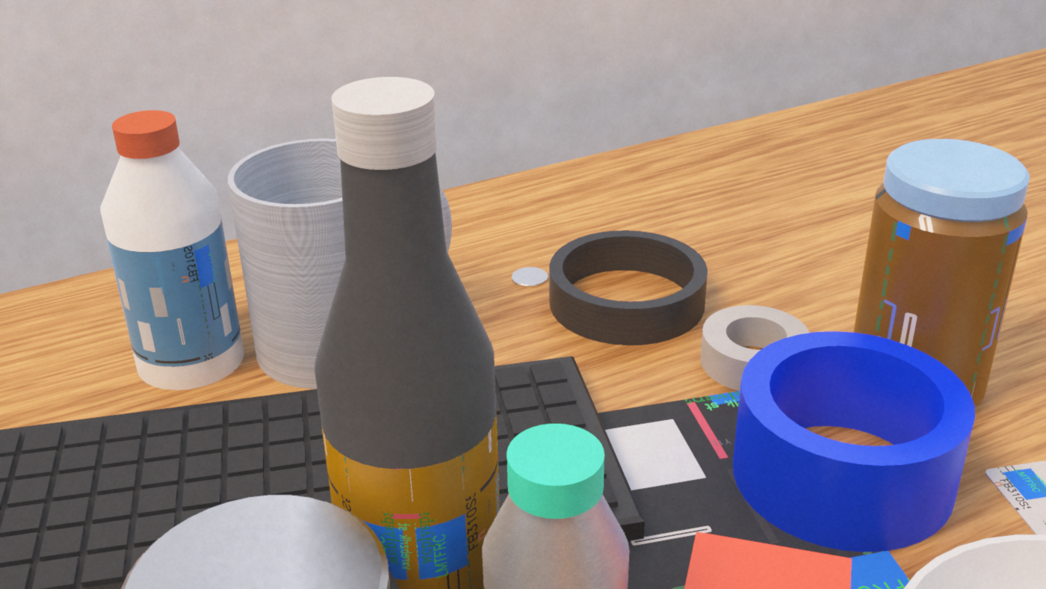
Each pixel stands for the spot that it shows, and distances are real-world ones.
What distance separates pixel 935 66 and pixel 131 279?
87.3 cm

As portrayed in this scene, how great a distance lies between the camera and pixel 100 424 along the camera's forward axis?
1.821 feet

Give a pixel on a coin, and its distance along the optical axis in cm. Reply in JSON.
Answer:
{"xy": [530, 277], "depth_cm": 70.1}

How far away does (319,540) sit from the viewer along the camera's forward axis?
36.4cm

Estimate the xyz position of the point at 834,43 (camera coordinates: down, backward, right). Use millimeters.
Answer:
(-236, -1081, 293)

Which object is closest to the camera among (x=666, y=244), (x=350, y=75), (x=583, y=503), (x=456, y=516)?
(x=583, y=503)

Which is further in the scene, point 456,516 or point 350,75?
point 350,75

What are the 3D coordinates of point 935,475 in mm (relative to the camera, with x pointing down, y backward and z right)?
(76, -482, 173)

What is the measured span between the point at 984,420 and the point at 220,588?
0.397 meters

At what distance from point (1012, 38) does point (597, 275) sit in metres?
0.718

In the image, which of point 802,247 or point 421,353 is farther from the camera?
point 802,247

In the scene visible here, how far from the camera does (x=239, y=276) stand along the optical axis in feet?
2.335

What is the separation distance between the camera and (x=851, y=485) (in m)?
0.479

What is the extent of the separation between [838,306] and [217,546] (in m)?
0.424

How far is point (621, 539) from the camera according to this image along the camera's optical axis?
368mm

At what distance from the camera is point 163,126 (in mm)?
555

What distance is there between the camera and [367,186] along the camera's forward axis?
0.337 meters

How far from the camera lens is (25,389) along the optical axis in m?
0.611
